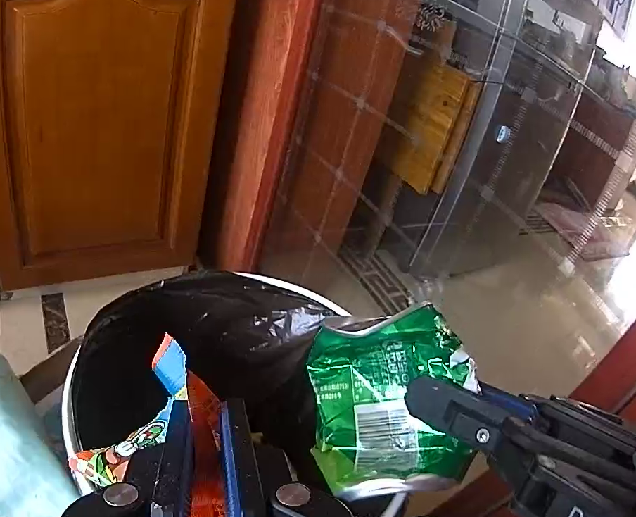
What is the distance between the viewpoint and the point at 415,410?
155mm

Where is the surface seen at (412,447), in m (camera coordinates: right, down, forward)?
(0.040, 0.070, 0.154)

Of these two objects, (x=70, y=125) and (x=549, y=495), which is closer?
(x=549, y=495)

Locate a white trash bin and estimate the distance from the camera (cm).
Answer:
[130,373], 23.4 cm

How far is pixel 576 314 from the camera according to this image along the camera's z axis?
0.35 m

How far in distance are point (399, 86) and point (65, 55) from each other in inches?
19.46

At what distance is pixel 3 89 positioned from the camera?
0.51 meters

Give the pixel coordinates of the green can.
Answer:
(372,403)

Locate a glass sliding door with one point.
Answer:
(506,86)

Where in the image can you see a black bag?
(224, 318)

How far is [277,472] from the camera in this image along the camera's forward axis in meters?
0.08

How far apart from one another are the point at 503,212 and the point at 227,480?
1.306 feet

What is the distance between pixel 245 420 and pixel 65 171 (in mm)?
729

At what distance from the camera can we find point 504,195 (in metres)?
0.40

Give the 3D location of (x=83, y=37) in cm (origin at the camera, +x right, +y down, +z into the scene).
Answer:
(-33.6, -35.8, 54.3)

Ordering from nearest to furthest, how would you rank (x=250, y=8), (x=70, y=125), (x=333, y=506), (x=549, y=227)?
(x=333, y=506) → (x=549, y=227) → (x=70, y=125) → (x=250, y=8)

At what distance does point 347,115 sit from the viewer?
57.6 centimetres

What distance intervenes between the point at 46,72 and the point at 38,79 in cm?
1.7

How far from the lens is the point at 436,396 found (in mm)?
150

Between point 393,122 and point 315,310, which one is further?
point 393,122

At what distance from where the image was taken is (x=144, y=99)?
2.209 ft
